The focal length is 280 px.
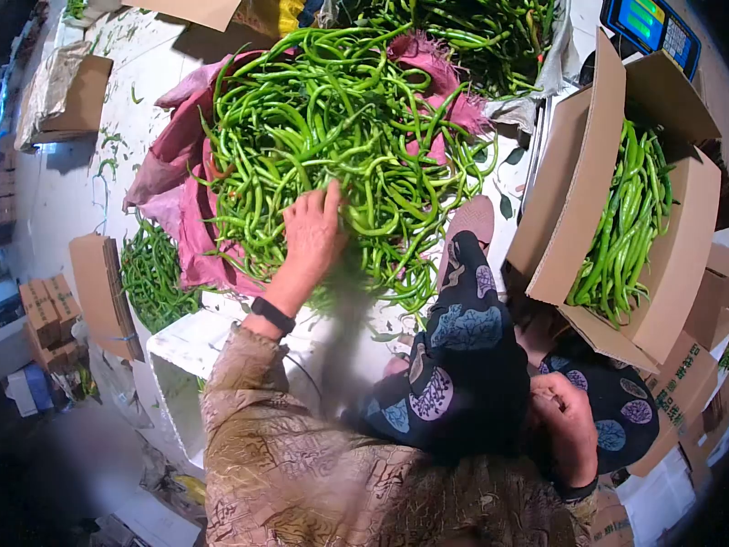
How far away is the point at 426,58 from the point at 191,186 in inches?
25.30

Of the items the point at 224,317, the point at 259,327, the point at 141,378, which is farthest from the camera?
the point at 141,378

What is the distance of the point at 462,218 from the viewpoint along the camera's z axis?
55.5 centimetres

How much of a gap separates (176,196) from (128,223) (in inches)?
14.61

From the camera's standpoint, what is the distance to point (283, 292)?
367mm

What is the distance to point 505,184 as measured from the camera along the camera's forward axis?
545mm

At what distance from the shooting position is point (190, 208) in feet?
2.047

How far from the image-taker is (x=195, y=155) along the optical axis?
60.1cm

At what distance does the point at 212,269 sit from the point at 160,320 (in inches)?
14.36

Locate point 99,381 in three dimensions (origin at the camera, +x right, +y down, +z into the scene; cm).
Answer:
(-190.8, 84.7, 123.2)

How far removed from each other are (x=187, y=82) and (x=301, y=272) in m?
0.518

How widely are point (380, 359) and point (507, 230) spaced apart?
1.411ft

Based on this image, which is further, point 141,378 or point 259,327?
point 141,378

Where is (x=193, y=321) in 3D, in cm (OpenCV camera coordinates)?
(-48.5, 14.4, 68.7)

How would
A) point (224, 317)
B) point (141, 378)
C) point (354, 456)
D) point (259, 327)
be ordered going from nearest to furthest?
point (354, 456) → point (259, 327) → point (224, 317) → point (141, 378)

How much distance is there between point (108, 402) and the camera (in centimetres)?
127.8

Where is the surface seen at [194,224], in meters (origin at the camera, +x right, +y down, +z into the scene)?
(-0.441, -0.123, 0.625)

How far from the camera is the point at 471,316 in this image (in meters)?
0.260

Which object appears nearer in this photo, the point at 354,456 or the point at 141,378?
the point at 354,456

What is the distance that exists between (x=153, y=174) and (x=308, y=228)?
1.720 feet

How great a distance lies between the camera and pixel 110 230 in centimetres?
79.9

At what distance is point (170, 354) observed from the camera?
52.9cm
